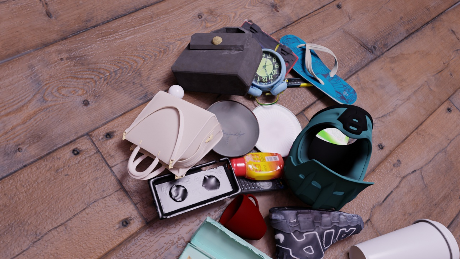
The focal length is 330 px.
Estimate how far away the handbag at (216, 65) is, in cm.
83.5
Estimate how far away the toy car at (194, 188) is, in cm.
73.5
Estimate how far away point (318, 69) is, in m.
0.932
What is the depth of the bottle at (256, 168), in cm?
80.5
